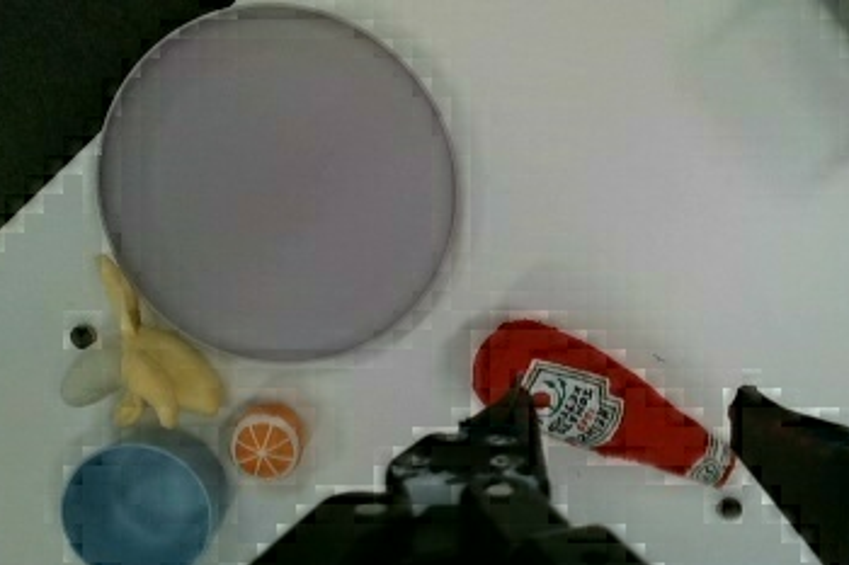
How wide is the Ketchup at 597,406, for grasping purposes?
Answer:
6.1 cm
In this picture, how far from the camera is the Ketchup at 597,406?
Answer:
50.8 cm
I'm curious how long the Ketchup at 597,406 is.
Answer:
19.7 cm
